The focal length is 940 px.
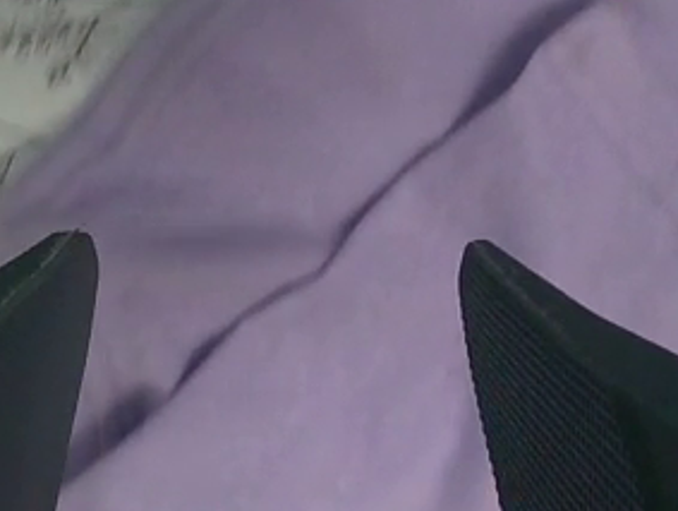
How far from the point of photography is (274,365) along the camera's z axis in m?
0.231

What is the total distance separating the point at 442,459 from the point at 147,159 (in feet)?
0.370

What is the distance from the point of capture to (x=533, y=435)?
0.110 meters

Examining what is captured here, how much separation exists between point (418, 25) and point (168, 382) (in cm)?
10.2

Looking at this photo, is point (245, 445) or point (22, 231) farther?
point (245, 445)

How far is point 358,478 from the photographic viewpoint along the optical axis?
252mm

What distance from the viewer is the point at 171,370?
227 mm

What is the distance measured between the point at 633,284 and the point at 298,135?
9.5 centimetres

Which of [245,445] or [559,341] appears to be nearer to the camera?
[559,341]

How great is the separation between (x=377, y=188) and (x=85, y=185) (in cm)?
6.5

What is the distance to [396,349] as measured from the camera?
0.774 feet

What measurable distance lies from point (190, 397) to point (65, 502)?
0.040 m

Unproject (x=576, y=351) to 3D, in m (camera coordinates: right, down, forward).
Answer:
(0.024, 0.009, 0.099)

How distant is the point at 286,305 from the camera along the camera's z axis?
0.225 m

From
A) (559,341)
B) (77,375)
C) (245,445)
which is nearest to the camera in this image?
(559,341)

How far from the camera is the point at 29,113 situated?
192mm

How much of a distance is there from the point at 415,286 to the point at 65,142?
0.290 feet

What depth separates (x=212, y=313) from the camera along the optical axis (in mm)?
222

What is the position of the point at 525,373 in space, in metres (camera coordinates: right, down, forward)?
(0.022, 0.013, 0.113)

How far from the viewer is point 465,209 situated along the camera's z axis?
8.74 inches

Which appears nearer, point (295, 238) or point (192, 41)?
point (192, 41)

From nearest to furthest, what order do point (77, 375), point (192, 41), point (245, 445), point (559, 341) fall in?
point (559, 341), point (77, 375), point (192, 41), point (245, 445)

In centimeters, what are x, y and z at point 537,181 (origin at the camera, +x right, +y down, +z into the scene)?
(4.6, -1.8, 22.3)
